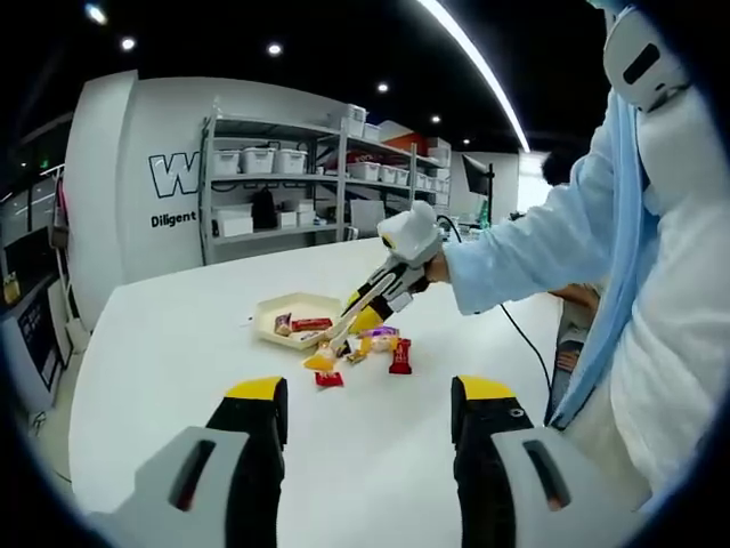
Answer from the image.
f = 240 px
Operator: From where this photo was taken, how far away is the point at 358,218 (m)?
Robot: 2.81
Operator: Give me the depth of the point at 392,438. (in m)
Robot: 0.25
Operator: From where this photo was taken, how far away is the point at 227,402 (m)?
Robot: 0.08
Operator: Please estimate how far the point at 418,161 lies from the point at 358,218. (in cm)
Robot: 215
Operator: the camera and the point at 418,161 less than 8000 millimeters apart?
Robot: yes
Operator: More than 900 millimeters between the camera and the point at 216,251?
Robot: yes
